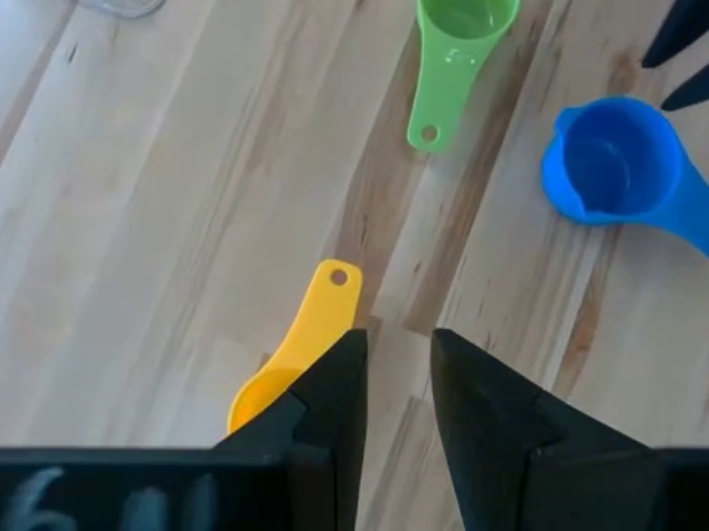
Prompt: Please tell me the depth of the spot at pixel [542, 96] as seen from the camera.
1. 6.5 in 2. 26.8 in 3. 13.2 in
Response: 3

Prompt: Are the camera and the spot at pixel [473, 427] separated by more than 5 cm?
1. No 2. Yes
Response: 2

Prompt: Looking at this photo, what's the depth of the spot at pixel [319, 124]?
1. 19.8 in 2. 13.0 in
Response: 2

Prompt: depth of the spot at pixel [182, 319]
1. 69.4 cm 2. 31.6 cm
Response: 2

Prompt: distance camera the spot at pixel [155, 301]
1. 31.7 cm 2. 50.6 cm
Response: 1

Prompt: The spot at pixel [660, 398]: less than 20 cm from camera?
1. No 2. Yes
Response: 1

